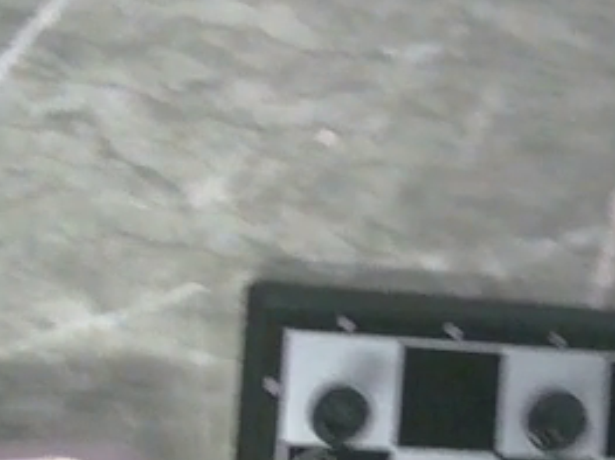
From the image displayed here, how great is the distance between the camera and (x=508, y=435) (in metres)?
0.297

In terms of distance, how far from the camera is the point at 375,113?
1.080 feet

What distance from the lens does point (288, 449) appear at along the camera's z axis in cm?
30.2

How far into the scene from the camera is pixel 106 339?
1.068ft

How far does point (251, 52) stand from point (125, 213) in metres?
0.063

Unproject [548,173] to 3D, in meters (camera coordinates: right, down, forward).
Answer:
(0.078, -0.019, 0.323)

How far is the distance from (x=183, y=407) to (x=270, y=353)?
0.036m

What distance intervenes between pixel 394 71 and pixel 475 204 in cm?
4.9

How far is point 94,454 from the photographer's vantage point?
0.290 m

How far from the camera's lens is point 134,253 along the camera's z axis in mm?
328

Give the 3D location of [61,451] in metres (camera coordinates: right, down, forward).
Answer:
(-0.063, 0.060, 0.285)

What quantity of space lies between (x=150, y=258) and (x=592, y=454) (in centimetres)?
14.7

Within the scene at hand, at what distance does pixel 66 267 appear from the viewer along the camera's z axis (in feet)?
1.079

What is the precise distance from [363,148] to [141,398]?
0.102m

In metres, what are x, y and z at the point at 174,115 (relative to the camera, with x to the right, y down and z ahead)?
(-0.038, -0.034, 0.332)

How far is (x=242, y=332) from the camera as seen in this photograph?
307 millimetres

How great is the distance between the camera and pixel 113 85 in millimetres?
335
